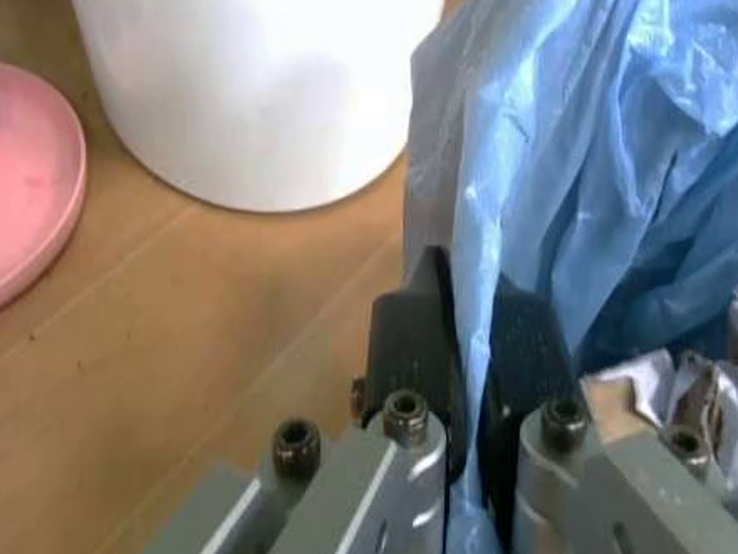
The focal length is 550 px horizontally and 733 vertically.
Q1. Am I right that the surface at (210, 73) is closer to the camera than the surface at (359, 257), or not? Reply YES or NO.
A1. YES

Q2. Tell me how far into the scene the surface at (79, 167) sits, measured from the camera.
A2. About 46.7 centimetres from the camera.

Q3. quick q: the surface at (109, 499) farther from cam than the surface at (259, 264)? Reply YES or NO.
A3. NO

